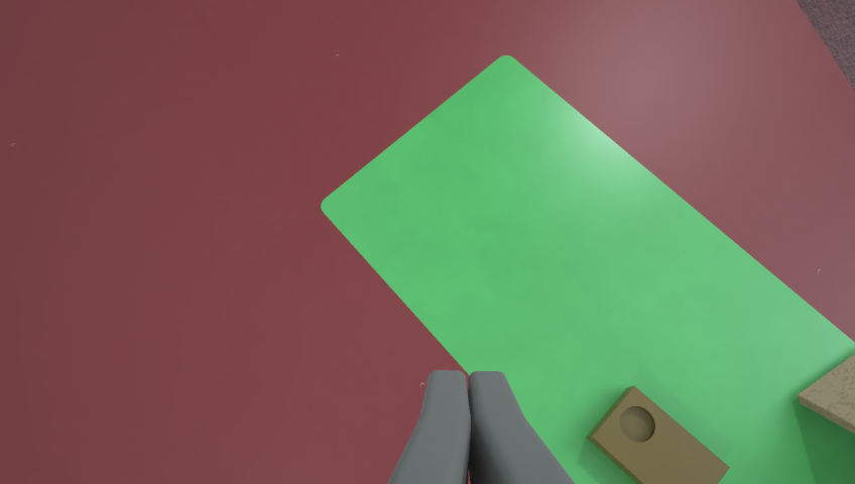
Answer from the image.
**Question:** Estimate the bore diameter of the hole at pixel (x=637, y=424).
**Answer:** around 23 millimetres

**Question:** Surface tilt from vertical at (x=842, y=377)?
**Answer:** around 38°

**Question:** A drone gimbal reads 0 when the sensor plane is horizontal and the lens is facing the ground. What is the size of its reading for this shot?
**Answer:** around 20°

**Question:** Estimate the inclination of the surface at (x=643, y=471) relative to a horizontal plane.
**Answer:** around 0°

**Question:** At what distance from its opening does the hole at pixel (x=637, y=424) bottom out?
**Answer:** around 6 millimetres

